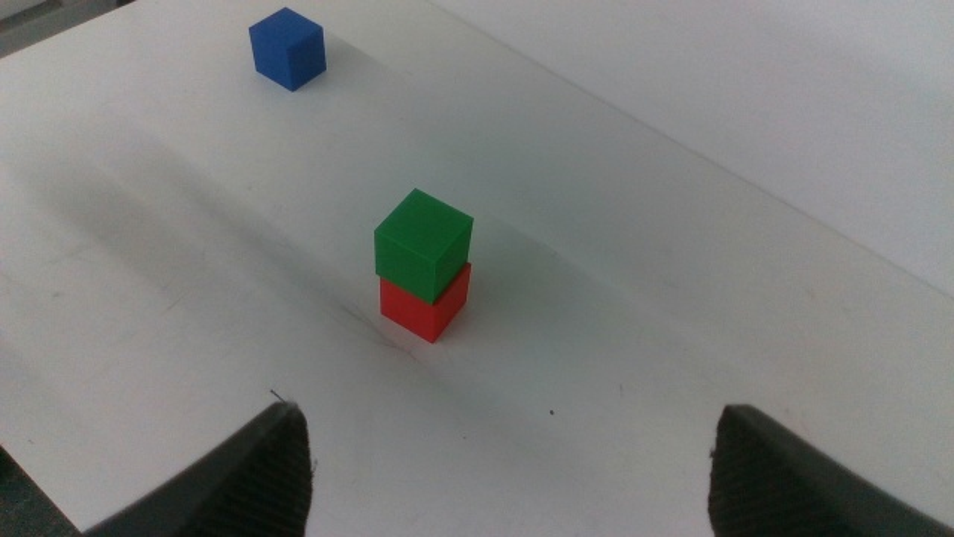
<question>Where along the depth axis is the green cube located at column 422, row 236, counting from the camera?</question>
<answer>It's about 17.8 inches away.</answer>
<question>To grasp the green cube located at column 422, row 236, what opening width is needed?</question>
<answer>Something like 2.6 inches.</answer>
<question>How far away does the blue cube located at column 286, row 35 sit from the point where this was shot?</question>
<answer>That's 25.3 inches.</answer>
